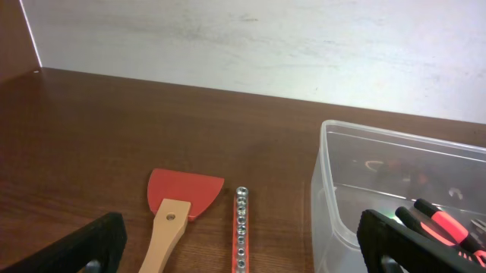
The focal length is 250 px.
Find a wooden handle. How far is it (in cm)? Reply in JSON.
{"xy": [172, 212], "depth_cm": 27.7}
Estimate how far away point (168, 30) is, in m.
0.559
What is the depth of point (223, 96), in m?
0.590
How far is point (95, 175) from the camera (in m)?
0.332
